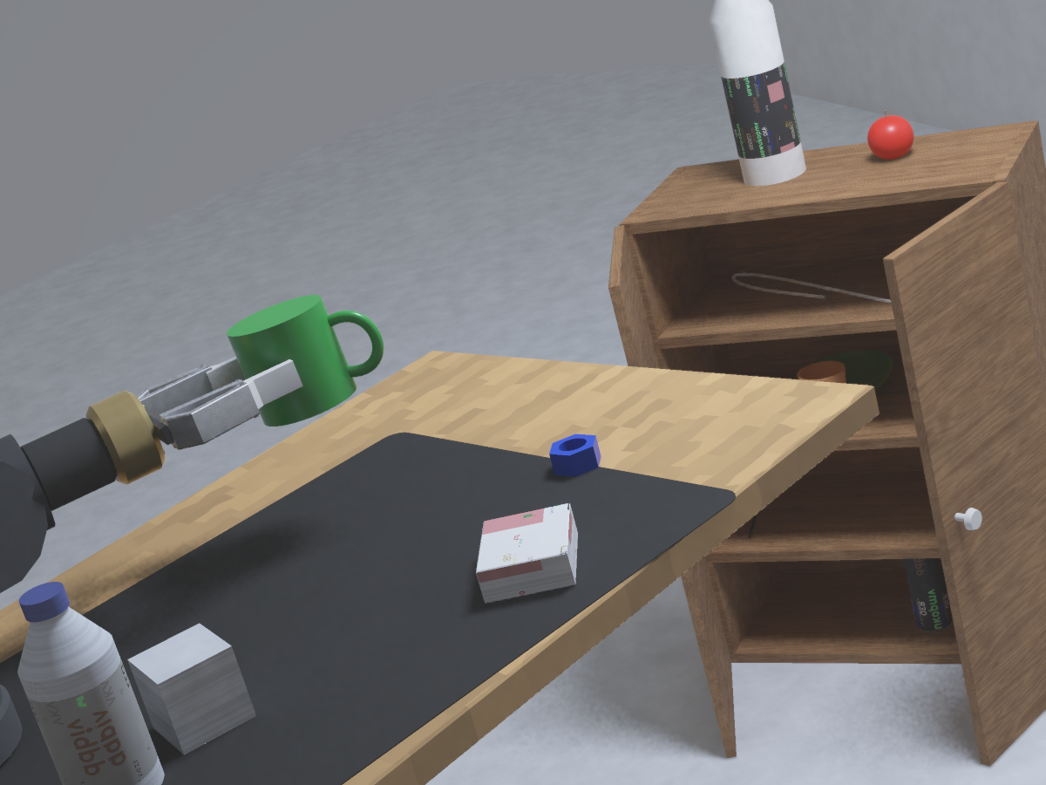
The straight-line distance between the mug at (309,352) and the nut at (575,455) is 0.8 ft.
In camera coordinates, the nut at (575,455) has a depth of 5.1 ft.
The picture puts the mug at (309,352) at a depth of 5.0 ft.
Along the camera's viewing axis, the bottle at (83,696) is 3.9 ft out.
